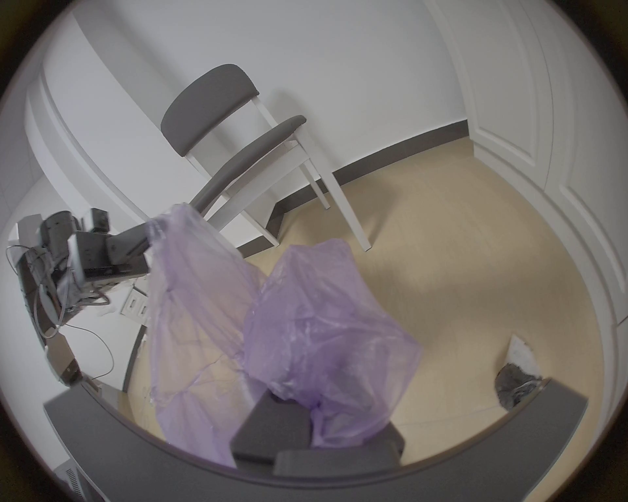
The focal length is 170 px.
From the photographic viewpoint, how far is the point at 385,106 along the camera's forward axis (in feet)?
1.905

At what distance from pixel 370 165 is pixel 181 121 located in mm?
878

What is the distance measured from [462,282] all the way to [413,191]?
1.355 feet

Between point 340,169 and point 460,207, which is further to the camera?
point 340,169

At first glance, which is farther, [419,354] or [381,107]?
[381,107]

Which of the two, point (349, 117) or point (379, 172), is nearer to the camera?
point (349, 117)

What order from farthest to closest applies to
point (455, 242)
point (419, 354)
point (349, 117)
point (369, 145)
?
point (369, 145), point (349, 117), point (455, 242), point (419, 354)

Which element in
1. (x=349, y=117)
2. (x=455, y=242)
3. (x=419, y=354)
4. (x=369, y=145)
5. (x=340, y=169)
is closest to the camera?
(x=419, y=354)

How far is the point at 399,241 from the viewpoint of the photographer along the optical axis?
1.650ft

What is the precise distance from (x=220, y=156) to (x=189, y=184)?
0.220 metres

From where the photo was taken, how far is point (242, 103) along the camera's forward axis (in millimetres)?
470

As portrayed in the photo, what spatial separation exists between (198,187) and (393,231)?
0.834m

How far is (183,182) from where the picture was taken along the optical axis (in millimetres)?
629

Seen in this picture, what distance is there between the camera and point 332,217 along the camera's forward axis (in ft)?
2.540

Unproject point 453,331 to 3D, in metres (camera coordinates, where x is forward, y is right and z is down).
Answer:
(0.283, 0.304, 0.176)

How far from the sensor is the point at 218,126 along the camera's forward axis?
66.9 cm

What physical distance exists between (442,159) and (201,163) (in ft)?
3.437

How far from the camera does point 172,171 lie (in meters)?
0.582

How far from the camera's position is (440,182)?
53.8 centimetres

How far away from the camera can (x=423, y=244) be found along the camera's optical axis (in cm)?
44.7

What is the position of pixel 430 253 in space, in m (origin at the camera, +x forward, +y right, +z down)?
(0.420, 0.328, 0.006)

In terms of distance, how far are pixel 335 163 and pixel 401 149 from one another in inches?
13.84

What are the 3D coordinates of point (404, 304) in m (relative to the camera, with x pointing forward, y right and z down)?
(0.386, 0.228, 0.133)
